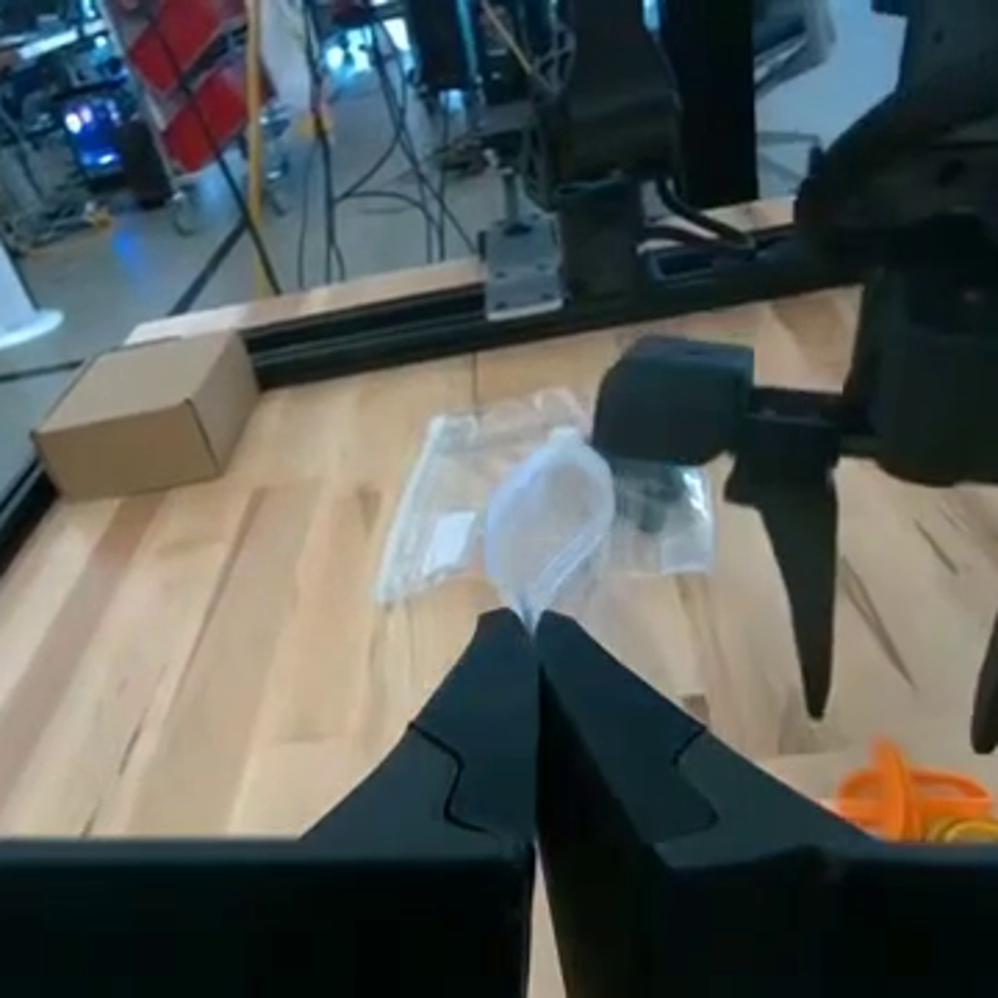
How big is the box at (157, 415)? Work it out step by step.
Actual size: about 13.8 cm
Endpoints: (33, 438), (257, 397)
Size in pixels = sqrt((257 - 33)^2 + (438 - 397)^2) = 228 px
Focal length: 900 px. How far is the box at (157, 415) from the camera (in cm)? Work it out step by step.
Distance = focal length * actual size / size in pixels = 900 * 13.8 / 228 = 54.5 cm
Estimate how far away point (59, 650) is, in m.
0.43
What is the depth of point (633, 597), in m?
0.38
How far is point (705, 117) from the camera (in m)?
0.87
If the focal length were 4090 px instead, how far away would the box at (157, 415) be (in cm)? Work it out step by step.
Distance = focal length * actual size / size in pixels = 4090 * 13.8 / 228 = 247.6 cm
